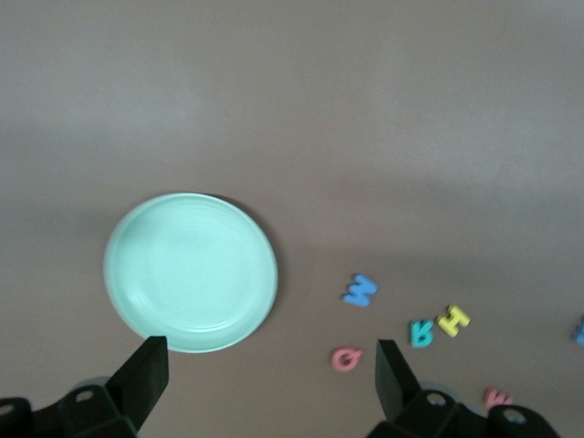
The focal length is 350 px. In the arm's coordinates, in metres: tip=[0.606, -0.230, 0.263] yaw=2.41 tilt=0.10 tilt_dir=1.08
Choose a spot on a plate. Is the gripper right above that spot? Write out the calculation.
Plate: at (192, 269)
Spot straight below the gripper: (281, 233)
Offset right in the image ~ -0.111 m
Offset up in the image ~ -0.043 m
Image right, in the arm's axes = (cos(yaw), sin(yaw)) = (cos(2.41), sin(2.41)) = (-0.744, 0.668)
Image up, in the arm's axes = (-sin(yaw), cos(yaw)) = (-0.668, -0.744)
Move = offset right * image right + offset up * image up = -0.111 * (-0.744, 0.668) + (-0.043) * (-0.668, -0.744) = (0.111, -0.042) m
Goal = tip + move = (0.606, -0.230) + (0.111, -0.042) = (0.717, -0.272) m
Length of the move = sqrt(0.111**2 + (-0.042)**2) = 0.119 m
Lined up (within 0.02 m)? 0.119 >= 0.02, so no
